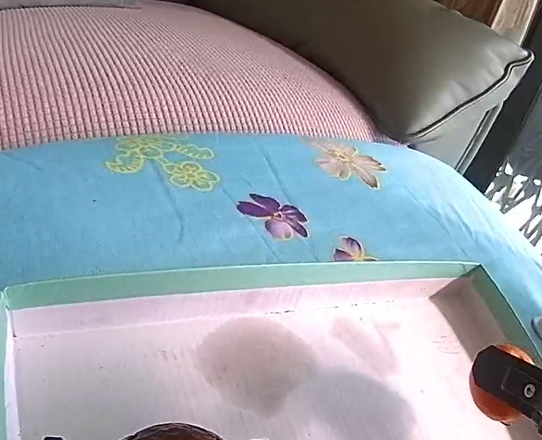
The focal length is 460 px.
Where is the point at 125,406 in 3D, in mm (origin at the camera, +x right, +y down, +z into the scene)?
(-57, 74, 165)

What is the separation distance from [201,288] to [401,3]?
1.979 feet

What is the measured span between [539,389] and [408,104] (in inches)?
18.16

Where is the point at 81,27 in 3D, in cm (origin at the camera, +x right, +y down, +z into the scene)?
(-21.3, -25.2, 50.5)

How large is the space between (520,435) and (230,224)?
22.6 cm

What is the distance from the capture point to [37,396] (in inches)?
6.04

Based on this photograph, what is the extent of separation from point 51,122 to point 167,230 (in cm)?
17.0

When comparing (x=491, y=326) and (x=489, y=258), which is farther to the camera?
(x=489, y=258)

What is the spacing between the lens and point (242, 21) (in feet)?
2.489

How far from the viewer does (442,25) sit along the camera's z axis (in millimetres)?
591

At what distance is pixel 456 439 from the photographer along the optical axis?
8.36 inches

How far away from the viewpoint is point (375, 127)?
1.894 ft

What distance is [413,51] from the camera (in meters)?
0.576

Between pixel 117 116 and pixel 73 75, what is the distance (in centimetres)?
7.4

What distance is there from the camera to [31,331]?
171 millimetres

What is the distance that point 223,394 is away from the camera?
0.186m

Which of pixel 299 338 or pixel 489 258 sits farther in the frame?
pixel 489 258

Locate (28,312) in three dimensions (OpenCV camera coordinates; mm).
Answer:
(-98, 35, 164)

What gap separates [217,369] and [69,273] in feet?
0.292

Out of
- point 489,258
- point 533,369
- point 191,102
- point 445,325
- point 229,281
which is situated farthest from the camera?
point 191,102

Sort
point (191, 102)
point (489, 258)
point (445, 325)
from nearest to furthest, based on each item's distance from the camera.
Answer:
point (445, 325)
point (489, 258)
point (191, 102)

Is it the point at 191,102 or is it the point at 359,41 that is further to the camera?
the point at 359,41

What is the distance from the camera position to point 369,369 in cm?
22.8
